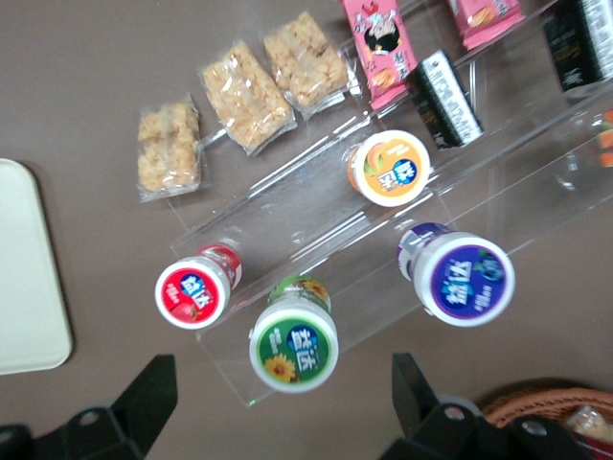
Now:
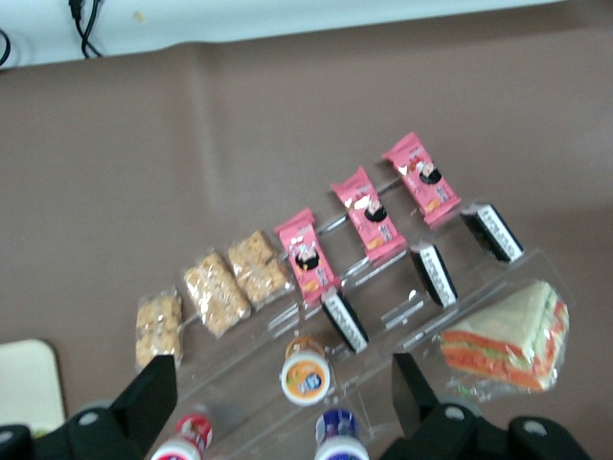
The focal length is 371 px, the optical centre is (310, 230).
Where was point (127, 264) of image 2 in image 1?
[125, 62]
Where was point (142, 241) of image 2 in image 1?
[144, 29]
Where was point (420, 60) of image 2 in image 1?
out of view
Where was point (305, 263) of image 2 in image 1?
[378, 42]
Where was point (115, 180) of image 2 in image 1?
out of view
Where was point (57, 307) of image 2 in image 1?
[34, 118]
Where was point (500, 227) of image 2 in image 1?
out of view
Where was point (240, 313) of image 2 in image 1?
[282, 119]
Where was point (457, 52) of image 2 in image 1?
out of view
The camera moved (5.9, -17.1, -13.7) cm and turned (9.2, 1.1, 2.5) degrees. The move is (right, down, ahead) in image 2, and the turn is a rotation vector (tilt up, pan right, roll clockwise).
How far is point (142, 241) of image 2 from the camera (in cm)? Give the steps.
Match in image 1: (144, 29)
Lens distortion: small
With the camera's turn undone = (144, 29) rotated by (-9.2, -1.1, -2.5) degrees = (140, 106)
Shift in y = 106 − 241 = -135 px
Pixels from centre = 106 − 230 = -124 px
Depth = (focal length × move down − pixels from centre × move ahead) ÷ shift = (371 × (-17.1) − (-124) × (-13.7)) ÷ (-135) = (-6344.1 − 1698.8) ÷ (-135) = -8042.9 ÷ (-135) = 59.6 cm
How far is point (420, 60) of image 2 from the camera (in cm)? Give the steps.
Match in image 1: out of view, so can't triangulate
Depth ≈ 58.8 cm
